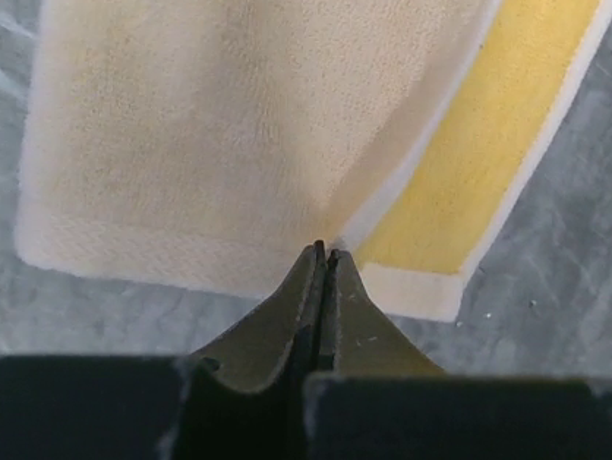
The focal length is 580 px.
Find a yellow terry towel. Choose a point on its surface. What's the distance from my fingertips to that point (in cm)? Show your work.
Where the fingertips would meet: at (330, 262), depth ≈ 14.9 cm
Yellow terry towel: at (270, 15), depth ≈ 14.3 cm
Ahead = object depth - fingertip depth = 14.3 - 14.9 = -0.6 cm
Right of the fingertips ≈ -1.5 cm
Down from the fingertips ≈ -6.2 cm
Total distance = √(ahead² + right² + down²) = √((-0.6)² + (-1.5)² + (-6.2)²) = 6.4 cm
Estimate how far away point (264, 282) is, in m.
0.169
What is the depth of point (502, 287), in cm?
18.9
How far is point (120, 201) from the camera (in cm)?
15.3
